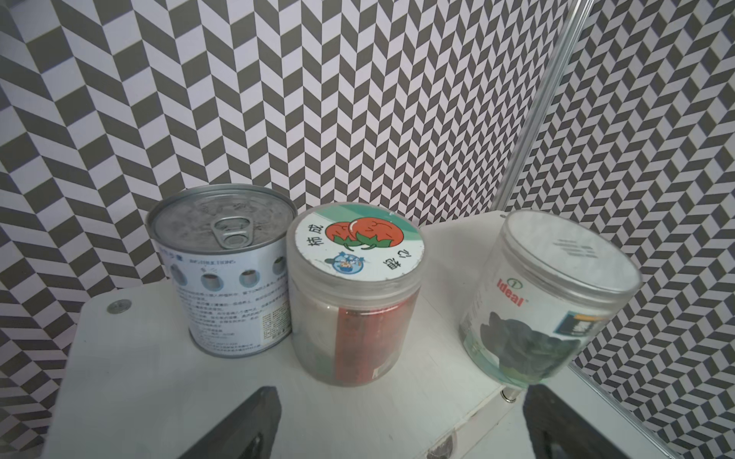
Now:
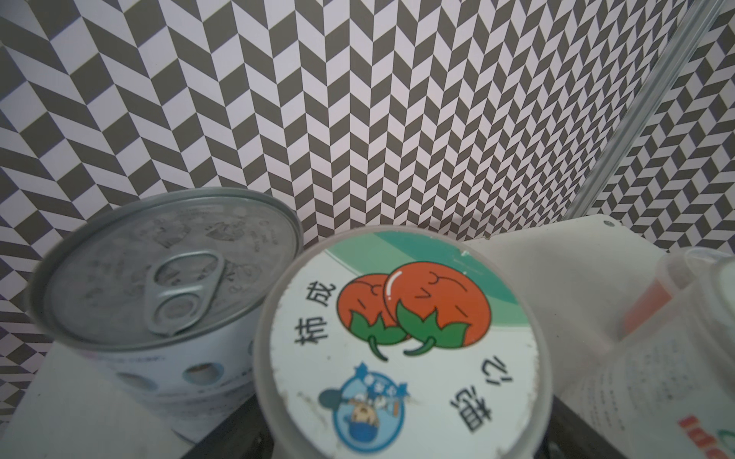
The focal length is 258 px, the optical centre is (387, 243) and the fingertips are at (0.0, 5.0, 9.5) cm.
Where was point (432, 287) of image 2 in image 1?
[374, 227]
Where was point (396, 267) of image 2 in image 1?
[354, 219]
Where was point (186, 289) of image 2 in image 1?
[237, 232]
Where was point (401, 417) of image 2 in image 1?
[362, 266]
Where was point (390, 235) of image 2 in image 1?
[349, 206]
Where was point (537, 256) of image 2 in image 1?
[455, 236]
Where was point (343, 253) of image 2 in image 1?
[324, 213]
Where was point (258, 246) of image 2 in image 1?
[271, 215]
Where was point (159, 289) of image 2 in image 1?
[221, 232]
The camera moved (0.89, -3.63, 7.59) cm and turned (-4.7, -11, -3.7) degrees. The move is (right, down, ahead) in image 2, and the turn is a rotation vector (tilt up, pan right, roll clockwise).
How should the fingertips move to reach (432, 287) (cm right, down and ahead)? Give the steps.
Match in image 1: (374, 227)
Lens distortion: small
Without the rotation = (374, 227) rotated by (4.7, 11, 3.7) degrees = (426, 206)
Shift in y = 206 − 287 = -81 px
Pixels from centre = 206 − 243 = -37 px
Depth = (focal length × move down − pixels from centre × move ahead) / shift = (258 × (-3.63) − (-37) × 7.59) / (-81) = (-936.54 − (-280.83)) / (-81) = -655.71 / (-81) = 8.1 cm
Right of the camera = (x − centre x) × depth / focal length = (432 − 387) × 8.1 / 258 = 1.4 cm
Down from the camera = (y − centre y) × depth / focal length = (287 − 243) × 8.1 / 258 = 1.4 cm
From the fingertips = (right, down, depth) − fingertips = (1.4, 1.4, 8.1) − (0.0, 5.0, 9.5) = (1.4, -3.6, -1.4) cm
Is that point where the fingertips would close? no
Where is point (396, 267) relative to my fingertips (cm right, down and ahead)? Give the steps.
Match in image 1: (354, 219)
Lens distortion: small
Without the rotation = (354, 219) rotated by (4.7, 11, 3.7) degrees = (406, 197)
Shift in y = 197 − 267 = -70 px
Pixels from centre = 197 − 243 = -46 px
Depth = (focal length × move down − pixels from centre × move ahead) / shift = (258 × (-3.63) − (-46) × 7.59) / (-70) = (-936.54 − (-349.14)) / (-70) = -587.4 / (-70) = 8.4 cm
Right of the camera = (x − centre x) × depth / focal length = (396 − 387) × 8.4 / 258 = 0.3 cm
Down from the camera = (y − centre y) × depth / focal length = (267 − 243) × 8.4 / 258 = 0.8 cm
From the fingertips = (right, down, depth) − fingertips = (0.3, 0.8, 8.4) − (0.0, 5.0, 9.5) = (0.3, -4.2, -1.1) cm
Is that point where the fingertips would close? no
